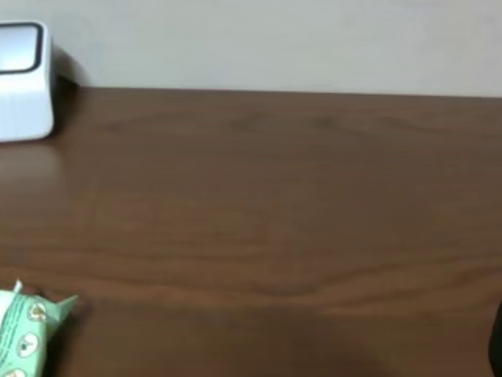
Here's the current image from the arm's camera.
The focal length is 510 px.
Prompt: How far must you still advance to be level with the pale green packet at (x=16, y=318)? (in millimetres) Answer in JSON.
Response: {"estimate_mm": 134}

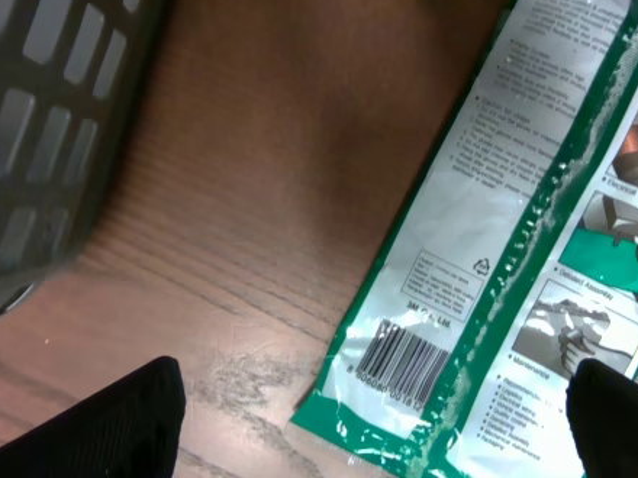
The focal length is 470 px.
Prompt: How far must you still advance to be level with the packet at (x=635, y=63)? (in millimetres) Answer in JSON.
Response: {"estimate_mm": 162}

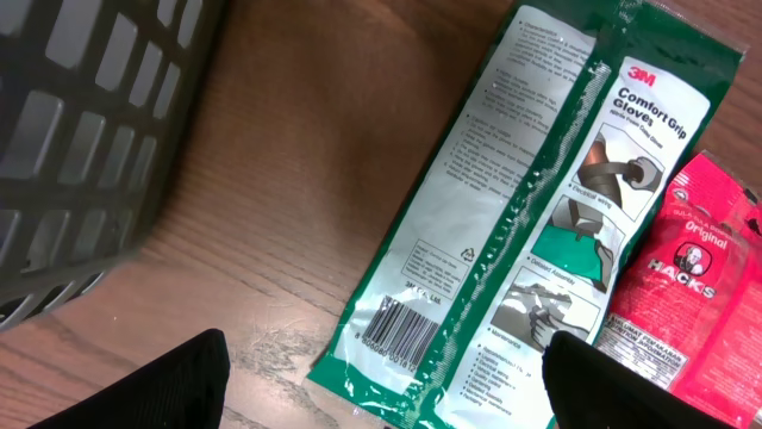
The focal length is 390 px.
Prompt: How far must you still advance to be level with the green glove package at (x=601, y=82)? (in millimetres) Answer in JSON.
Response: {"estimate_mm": 163}

